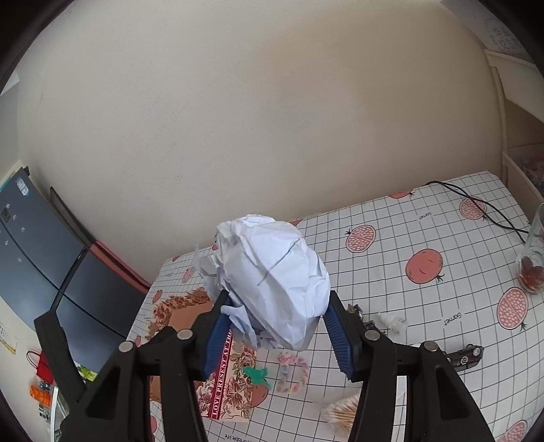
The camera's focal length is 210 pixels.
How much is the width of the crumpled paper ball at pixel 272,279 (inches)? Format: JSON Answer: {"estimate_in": 2.3}
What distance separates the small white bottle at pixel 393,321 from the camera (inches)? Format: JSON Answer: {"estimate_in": 9.6}
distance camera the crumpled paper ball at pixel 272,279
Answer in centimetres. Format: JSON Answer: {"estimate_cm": 9.7}
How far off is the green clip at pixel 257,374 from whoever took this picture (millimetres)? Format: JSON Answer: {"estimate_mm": 282}
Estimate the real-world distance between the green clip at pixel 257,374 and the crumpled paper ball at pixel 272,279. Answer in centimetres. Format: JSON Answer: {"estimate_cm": 27.0}
